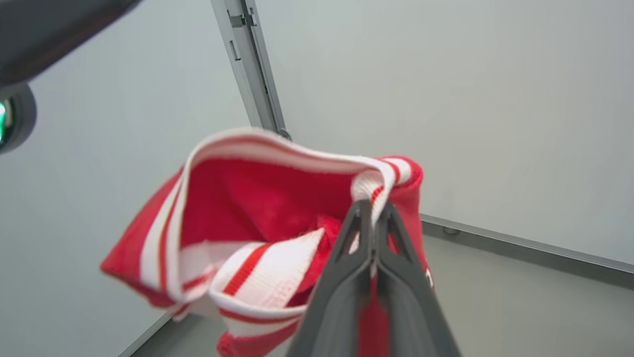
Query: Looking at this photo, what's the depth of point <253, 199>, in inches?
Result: Around 5.8 inches.
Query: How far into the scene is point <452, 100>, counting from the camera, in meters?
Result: Around 0.544 meters.
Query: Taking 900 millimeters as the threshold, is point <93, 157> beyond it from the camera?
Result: No.
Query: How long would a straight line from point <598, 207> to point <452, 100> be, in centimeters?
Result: Around 29.5 centimeters.
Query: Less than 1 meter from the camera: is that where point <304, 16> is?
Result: Yes.
